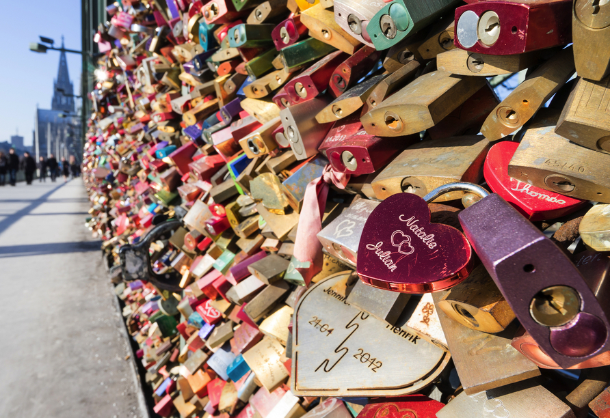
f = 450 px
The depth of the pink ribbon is 223 mm.
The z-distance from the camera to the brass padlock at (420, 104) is 164 mm.
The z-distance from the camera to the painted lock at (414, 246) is 150 mm.
